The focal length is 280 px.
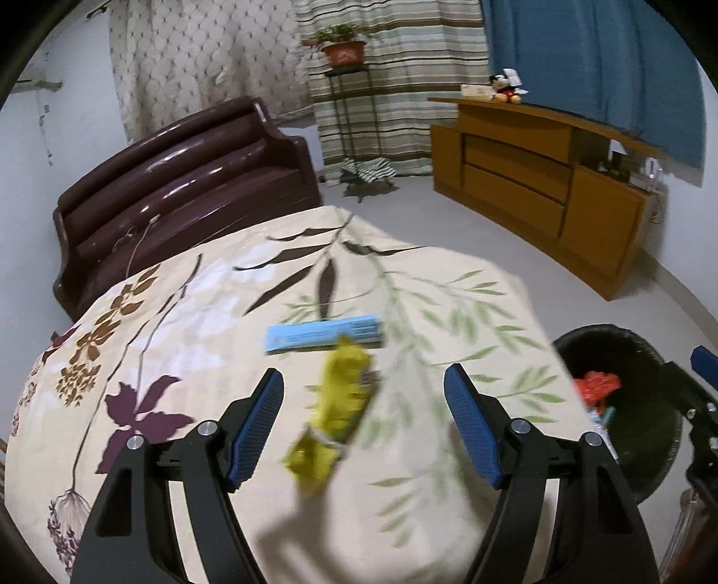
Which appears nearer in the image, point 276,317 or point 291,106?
point 276,317

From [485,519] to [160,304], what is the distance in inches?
15.20

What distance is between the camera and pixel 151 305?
292 mm

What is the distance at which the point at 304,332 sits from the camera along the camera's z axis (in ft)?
0.624

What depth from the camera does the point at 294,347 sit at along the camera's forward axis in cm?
19.0

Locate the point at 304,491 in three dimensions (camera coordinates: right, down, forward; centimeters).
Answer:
(-3.1, 10.1, 12.0)

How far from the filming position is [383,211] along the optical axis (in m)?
1.676

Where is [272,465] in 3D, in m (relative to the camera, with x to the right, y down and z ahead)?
(-0.052, 0.094, 0.132)

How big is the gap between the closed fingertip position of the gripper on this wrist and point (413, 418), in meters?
0.044

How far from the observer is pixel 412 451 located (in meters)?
0.131

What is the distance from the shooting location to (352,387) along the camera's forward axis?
0.144 meters

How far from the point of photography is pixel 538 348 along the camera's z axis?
0.157 metres

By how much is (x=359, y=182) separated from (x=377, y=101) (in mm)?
671

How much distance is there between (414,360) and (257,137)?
7.345 feet

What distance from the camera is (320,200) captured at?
1.811 meters

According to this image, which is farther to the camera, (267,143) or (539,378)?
(267,143)

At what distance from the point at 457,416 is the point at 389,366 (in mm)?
78

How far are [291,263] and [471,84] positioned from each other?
204.8 centimetres

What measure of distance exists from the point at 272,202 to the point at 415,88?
1.322 meters

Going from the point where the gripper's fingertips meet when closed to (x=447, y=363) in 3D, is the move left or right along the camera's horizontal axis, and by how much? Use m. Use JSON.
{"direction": "right", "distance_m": 0.053}

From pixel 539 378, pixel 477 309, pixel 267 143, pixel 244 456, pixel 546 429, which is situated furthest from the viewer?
pixel 267 143

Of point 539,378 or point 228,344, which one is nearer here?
point 539,378

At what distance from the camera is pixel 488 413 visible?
8.0cm

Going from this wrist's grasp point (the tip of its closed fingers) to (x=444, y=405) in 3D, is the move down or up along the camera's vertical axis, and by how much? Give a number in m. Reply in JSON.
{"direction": "down", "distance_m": 0.024}

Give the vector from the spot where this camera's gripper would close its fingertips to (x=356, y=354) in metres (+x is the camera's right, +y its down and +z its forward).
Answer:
(-0.003, -0.007, 0.013)

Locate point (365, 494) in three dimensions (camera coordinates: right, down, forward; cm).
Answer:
(0.1, 9.9, 11.7)

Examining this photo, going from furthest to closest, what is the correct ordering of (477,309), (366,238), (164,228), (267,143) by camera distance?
(267,143)
(164,228)
(366,238)
(477,309)
